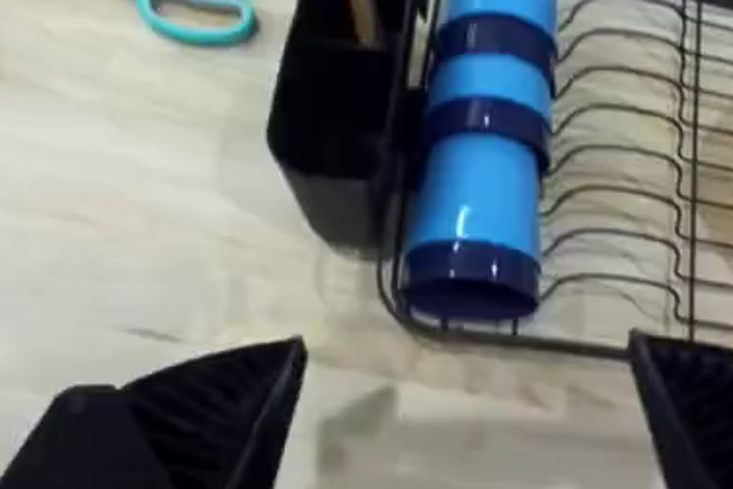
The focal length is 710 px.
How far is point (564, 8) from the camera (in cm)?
49.8
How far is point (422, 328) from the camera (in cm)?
42.6
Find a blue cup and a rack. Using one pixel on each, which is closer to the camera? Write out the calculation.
Blue cup: at (472, 246), depth: about 34.9 cm
Rack: at (679, 69), depth: about 50.2 cm
Compare the depths: 34.9 < 50.2
Closer to the camera: blue cup
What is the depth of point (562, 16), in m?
0.497
